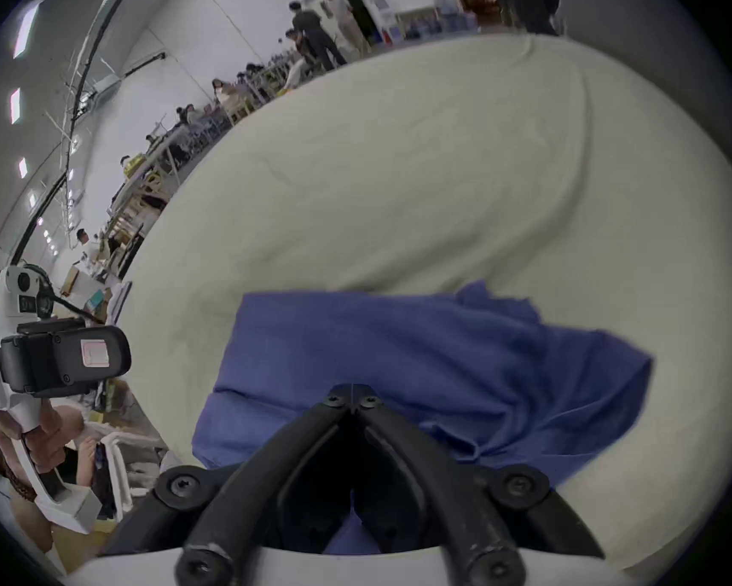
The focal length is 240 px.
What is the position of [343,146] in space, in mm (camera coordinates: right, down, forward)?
(-34, -241, 349)

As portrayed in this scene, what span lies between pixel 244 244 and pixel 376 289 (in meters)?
0.233

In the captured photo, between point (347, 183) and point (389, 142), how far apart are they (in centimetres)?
9.7

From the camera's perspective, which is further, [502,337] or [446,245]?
[446,245]

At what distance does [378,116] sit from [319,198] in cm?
22.6

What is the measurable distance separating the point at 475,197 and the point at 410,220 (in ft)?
0.222

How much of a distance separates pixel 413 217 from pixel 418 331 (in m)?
0.117

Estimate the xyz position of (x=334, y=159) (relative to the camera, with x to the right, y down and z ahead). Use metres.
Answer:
(-0.046, -0.207, 0.335)

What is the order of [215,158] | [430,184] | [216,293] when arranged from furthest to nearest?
[215,158] > [216,293] > [430,184]

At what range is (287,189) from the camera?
1.137 feet

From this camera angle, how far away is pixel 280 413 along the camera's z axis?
12.6cm

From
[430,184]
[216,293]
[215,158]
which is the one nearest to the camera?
[430,184]

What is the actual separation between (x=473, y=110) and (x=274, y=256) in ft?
1.176

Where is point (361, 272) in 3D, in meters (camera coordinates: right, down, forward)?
(-0.004, -0.018, 0.212)

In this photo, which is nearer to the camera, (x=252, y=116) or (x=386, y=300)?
(x=386, y=300)

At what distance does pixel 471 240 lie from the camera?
18.5 cm

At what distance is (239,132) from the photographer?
0.895m

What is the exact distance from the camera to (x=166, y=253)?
1.626 feet

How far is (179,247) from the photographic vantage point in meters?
0.459

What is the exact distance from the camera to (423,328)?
0.515 feet

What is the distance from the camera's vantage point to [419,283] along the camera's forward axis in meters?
0.186

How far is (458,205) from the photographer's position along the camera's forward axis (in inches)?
8.13

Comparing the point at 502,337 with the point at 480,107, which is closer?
the point at 502,337
